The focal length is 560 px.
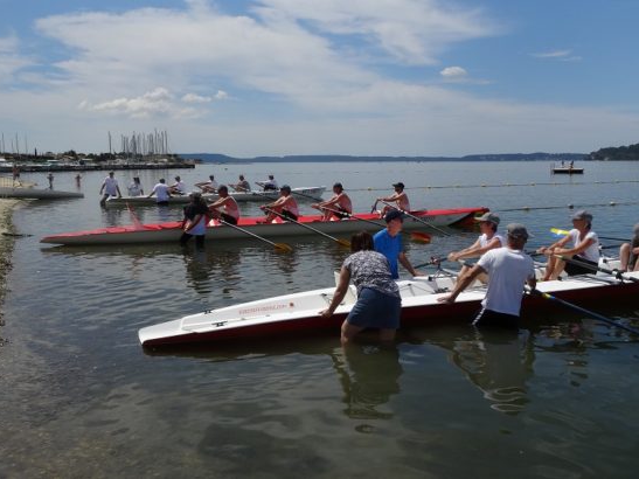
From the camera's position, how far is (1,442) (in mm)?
5211

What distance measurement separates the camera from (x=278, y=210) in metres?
18.6

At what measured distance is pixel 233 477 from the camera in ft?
15.0

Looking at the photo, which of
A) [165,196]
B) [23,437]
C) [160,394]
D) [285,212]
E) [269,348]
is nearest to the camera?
[23,437]

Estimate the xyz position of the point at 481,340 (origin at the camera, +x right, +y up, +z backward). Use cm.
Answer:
(225, -140, -768)

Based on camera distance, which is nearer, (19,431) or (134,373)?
(19,431)

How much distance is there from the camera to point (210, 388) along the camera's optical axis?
642 cm

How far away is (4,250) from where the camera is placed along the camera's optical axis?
15.7 metres

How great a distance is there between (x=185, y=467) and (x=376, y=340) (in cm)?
342

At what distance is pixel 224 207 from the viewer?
58.3 ft

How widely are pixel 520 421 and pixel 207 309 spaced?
243 inches

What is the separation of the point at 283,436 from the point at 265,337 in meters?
2.84

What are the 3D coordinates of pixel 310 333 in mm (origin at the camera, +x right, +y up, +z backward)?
(-126, -1333, -8007)

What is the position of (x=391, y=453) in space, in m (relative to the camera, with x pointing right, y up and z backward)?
(0.63, -1.85, -4.83)

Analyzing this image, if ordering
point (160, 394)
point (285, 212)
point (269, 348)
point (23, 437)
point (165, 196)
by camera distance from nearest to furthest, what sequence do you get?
point (23, 437) → point (160, 394) → point (269, 348) → point (285, 212) → point (165, 196)

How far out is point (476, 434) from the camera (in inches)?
202

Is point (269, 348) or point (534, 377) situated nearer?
point (534, 377)

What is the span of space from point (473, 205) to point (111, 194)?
22.7m

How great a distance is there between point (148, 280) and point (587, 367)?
354 inches

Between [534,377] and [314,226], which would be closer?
[534,377]

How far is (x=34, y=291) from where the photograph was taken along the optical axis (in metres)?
11.4

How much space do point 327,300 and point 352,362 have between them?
1.78 m

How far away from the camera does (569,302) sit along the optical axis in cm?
892
